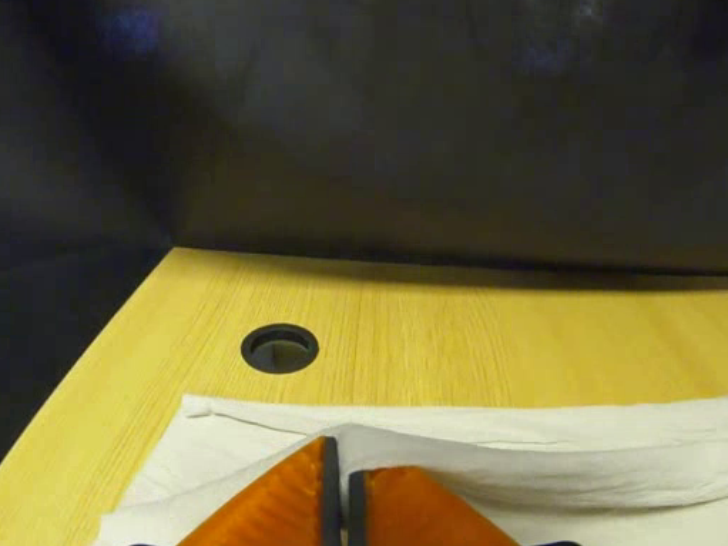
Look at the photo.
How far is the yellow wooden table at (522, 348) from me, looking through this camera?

Around 39 cm

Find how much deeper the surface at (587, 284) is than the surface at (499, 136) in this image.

Around 13 cm

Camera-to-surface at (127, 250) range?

Around 48 cm

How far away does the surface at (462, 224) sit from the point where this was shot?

Around 42 cm

